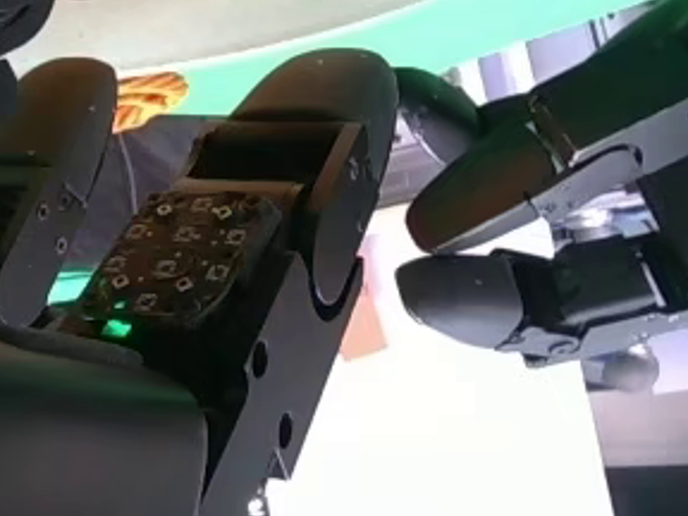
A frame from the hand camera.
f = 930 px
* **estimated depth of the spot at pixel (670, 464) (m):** 6.04
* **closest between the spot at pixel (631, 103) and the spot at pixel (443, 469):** spot at pixel (631, 103)
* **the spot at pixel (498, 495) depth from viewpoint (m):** 2.63
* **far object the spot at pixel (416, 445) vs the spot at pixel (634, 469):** spot at pixel (634, 469)
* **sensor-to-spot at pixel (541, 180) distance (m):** 0.23
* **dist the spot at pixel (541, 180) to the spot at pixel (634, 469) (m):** 6.31
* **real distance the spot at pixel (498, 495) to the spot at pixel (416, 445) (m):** 0.26
